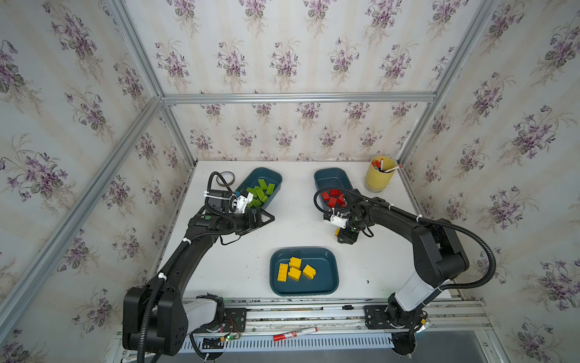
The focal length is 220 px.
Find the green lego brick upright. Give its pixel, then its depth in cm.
(269, 190), 109.5 cm
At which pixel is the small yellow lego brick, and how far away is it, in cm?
(294, 273), 82.2 cm
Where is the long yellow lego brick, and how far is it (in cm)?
(283, 269), 84.7 cm
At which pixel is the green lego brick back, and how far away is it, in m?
(262, 182), 1.122 m
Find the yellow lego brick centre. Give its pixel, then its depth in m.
(295, 262), 0.851 m
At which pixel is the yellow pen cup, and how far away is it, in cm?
(375, 179), 102.5 cm
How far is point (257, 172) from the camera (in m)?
1.110
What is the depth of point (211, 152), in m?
1.224
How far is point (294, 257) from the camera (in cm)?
85.7
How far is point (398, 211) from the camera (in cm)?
59.7
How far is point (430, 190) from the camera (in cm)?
107.1
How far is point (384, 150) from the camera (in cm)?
125.1
